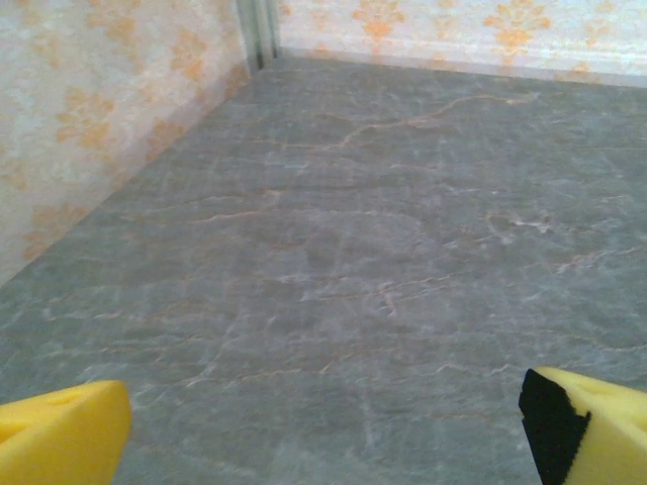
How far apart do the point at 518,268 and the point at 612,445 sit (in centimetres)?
16.8

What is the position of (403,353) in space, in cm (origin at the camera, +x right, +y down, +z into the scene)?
(4.1, 5.3, 19.0)

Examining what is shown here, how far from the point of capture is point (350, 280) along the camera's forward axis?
22.4cm

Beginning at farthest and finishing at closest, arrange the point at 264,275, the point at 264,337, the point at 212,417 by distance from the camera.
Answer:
the point at 264,275 → the point at 264,337 → the point at 212,417

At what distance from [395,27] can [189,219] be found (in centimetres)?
32.8

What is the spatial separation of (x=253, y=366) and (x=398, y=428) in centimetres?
7.2

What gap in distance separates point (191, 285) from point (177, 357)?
0.046m

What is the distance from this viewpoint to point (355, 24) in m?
0.453

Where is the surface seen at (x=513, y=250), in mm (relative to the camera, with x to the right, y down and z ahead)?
(113, 4, 230)

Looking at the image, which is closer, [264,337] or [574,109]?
[264,337]

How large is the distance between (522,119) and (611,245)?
0.483 feet

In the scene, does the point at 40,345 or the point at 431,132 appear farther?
the point at 431,132

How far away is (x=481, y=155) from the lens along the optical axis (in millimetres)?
300

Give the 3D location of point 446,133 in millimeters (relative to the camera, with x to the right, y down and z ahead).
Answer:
(104, -89, 323)

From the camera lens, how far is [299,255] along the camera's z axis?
0.793ft

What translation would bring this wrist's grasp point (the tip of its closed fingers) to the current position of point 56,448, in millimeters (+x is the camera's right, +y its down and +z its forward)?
(-48, 2, -23)

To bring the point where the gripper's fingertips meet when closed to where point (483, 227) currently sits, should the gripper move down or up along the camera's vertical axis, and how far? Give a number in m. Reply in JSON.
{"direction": "up", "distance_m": 0.044}

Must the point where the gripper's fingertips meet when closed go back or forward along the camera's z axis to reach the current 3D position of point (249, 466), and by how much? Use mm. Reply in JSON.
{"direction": "forward", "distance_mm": 67}

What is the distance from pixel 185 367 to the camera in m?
0.194

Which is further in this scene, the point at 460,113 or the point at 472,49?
the point at 472,49

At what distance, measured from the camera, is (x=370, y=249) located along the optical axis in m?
0.240

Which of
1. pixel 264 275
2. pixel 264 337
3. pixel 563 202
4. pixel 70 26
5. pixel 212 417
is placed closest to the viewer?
pixel 212 417

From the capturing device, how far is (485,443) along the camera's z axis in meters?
0.159

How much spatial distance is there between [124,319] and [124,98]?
22.7 centimetres

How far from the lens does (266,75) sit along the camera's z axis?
437 millimetres

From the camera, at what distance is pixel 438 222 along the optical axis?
25.1cm

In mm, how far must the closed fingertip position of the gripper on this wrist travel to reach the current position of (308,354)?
103
